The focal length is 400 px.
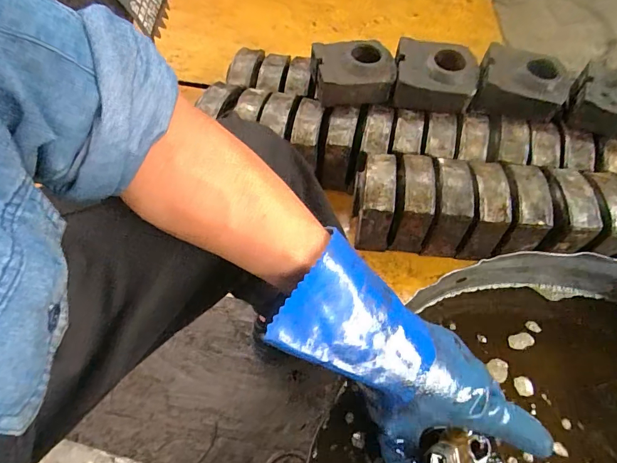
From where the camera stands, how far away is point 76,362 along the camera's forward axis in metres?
0.378

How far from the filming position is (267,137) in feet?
1.308

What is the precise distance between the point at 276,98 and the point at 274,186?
75.6 centimetres

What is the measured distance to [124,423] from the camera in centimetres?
73.2

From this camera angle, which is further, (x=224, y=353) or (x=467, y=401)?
(x=224, y=353)

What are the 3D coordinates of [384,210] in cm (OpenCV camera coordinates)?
(15.5, -4.3, 82.0)

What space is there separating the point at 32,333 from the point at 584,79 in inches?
43.17

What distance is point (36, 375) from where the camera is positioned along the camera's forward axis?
0.220m

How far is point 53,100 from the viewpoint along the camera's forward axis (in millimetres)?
233

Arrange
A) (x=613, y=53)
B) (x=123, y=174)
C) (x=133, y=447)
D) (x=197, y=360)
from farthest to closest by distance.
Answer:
(x=613, y=53), (x=197, y=360), (x=133, y=447), (x=123, y=174)

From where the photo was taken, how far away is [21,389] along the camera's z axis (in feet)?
0.691

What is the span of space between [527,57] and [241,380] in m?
0.930

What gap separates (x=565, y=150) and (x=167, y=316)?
93.2 cm

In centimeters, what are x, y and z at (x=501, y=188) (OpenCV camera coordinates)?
(39.7, -8.8, 83.1)

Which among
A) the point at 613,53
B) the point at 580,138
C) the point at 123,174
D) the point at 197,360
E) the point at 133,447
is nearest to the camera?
the point at 123,174

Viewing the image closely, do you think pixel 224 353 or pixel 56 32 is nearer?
pixel 56 32

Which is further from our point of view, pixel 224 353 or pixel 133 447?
pixel 224 353

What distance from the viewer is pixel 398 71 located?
0.934 metres

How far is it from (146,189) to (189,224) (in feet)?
0.130

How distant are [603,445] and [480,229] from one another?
0.474m

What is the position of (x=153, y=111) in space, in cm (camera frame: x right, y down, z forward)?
(-10.4, -8.1, 27.1)

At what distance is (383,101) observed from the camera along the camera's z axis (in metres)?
0.986

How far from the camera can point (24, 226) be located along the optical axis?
0.236 meters
